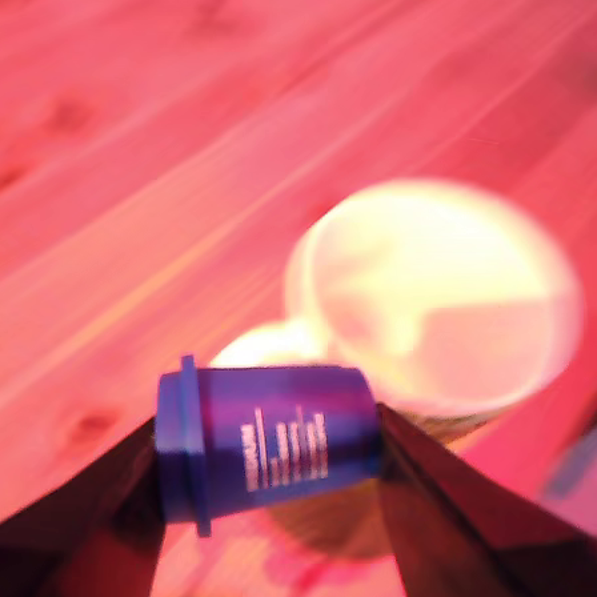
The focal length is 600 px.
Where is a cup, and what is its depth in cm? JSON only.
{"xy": [424, 285], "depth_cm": 21.9}
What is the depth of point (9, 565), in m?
0.061
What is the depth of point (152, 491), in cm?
10.6
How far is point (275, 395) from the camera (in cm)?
11.3
